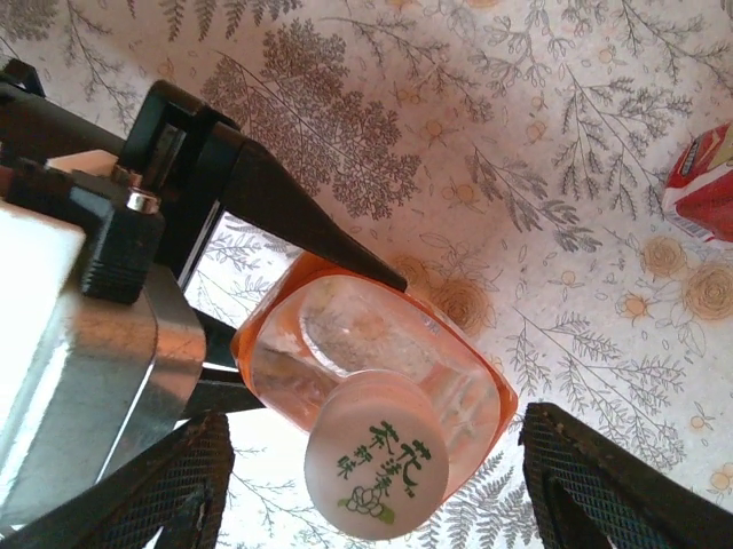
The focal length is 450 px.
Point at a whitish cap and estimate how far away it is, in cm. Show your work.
Location: (377, 456)
Endpoints: (305, 455), (448, 455)
Size in pixels = 448 − 305 = 143 px
True size ≈ 3.0 cm
Distance = focal length × true size / size in pixels = 450 × 3.0 / 143 = 9.4 cm
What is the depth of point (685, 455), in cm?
29.8
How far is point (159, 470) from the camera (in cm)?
6.7
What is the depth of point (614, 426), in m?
0.297
